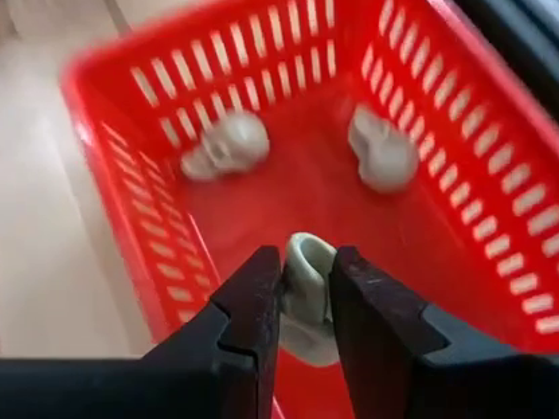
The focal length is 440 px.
- the spot at (92, 89) range from camera: 13 cm
- range to the spot at (14, 191): 18 cm
- the spot at (320, 257) distance from viewpoint: 11 cm
- the spot at (289, 19) observed depth: 15 cm
- distance camera to the spot at (535, 261): 13 cm
